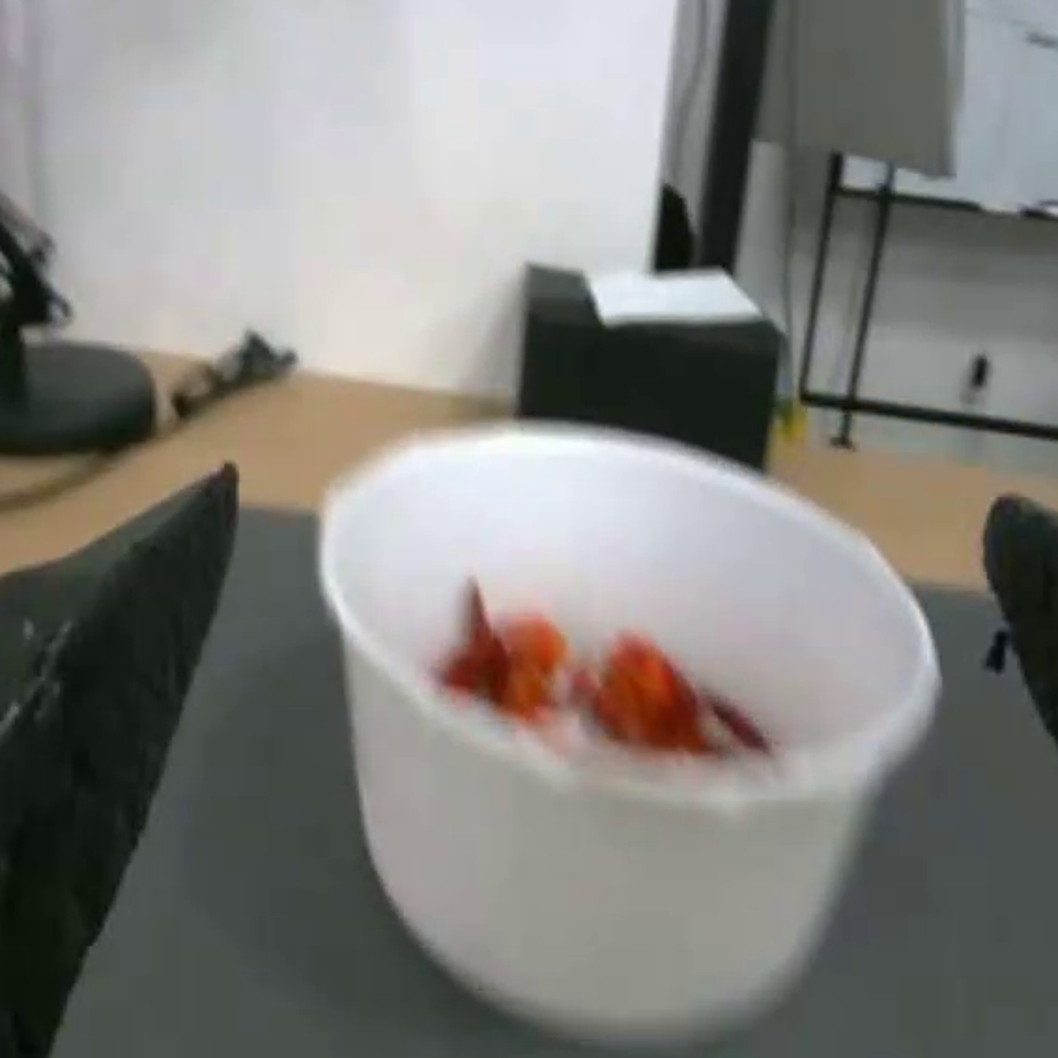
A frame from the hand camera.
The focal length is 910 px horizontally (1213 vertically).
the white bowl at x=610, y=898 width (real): 0.197 meters
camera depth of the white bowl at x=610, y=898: 0.281 meters
